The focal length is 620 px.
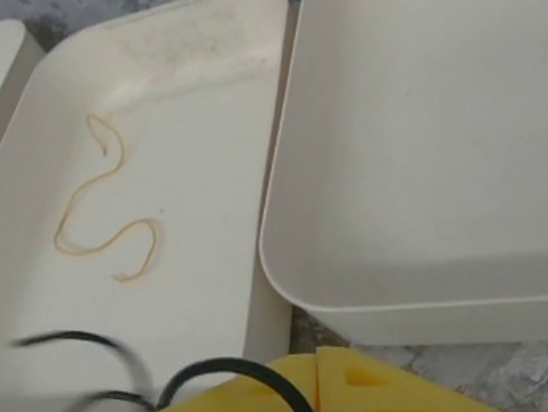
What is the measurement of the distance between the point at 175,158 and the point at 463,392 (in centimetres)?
30.2

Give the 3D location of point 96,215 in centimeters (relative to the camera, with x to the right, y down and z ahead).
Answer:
(-14.9, 0.7, 53.4)

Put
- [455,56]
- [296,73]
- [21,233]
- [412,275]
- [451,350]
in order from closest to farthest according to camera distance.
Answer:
[451,350] → [412,275] → [296,73] → [455,56] → [21,233]

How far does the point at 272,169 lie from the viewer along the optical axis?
0.372 m

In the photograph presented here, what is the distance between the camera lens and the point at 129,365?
439mm

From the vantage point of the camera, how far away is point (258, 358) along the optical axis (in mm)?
334

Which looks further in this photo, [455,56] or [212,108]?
[212,108]

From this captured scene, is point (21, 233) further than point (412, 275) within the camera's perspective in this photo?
Yes

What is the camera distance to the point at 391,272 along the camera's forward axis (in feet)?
1.276

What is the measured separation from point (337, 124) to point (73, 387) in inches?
10.37

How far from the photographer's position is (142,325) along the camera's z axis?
45.2 centimetres

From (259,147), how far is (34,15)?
34.5 cm

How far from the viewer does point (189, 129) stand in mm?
545

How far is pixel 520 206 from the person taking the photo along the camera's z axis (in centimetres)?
37.6

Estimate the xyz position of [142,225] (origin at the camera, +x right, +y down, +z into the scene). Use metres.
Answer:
(-0.105, 0.014, 0.505)

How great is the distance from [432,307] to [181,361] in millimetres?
196

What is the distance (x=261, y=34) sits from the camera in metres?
0.536

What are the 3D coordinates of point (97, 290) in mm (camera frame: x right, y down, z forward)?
(-134, 63, 488)

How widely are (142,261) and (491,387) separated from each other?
269 mm

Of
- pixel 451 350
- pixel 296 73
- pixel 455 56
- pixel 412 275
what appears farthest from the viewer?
pixel 455 56

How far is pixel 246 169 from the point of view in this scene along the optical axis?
488 mm

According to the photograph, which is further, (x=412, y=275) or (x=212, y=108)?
(x=212, y=108)

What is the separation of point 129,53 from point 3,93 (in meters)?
0.118
